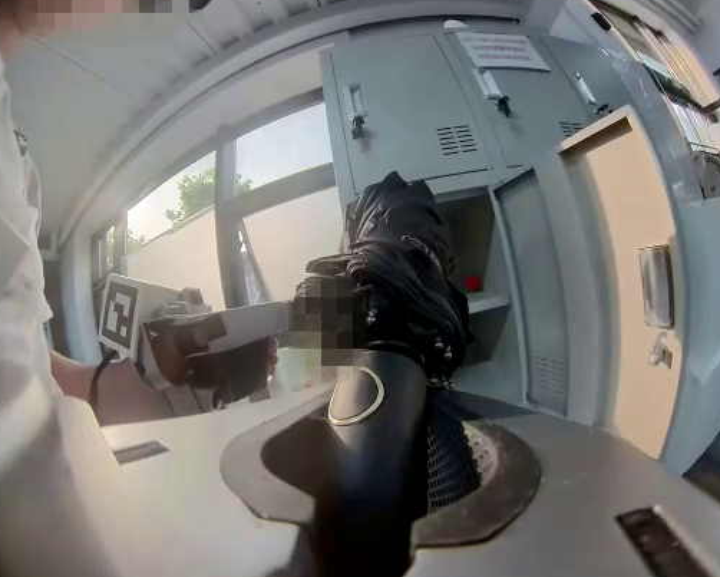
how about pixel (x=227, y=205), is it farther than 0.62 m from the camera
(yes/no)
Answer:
Yes
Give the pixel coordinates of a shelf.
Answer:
(x=488, y=300)
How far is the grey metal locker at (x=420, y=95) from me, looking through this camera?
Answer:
Around 0.35 m
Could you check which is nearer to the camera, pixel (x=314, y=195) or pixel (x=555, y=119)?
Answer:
Pixel (x=555, y=119)
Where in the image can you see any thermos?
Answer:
No thermos in view, so I can't say.
